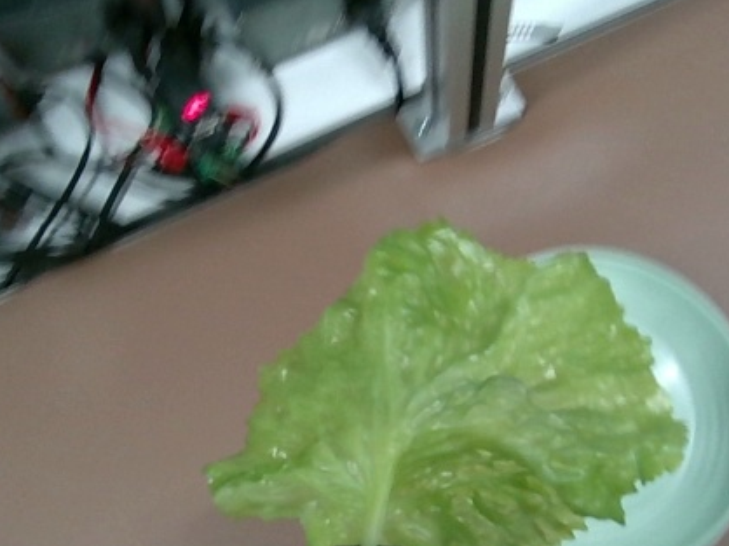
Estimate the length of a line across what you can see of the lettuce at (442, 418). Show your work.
Physical span ≈ 8.9 cm
Opposite edges: (327, 310), (568, 538)
Apparent span = sqrt((568 - 327)^2 + (538 - 310)^2) = 332 px
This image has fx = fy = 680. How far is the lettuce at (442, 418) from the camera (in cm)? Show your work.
Distance from the camera = focal length * physical span / apparent span = 680 * 8.9 / 332 = 18.2 cm
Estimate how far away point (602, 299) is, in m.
0.19
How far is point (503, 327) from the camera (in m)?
0.18
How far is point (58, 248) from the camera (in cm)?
45.1
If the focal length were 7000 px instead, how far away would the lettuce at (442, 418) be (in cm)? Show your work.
Distance from the camera = focal length * physical span / apparent span = 7000 * 8.9 / 332 = 187.7 cm
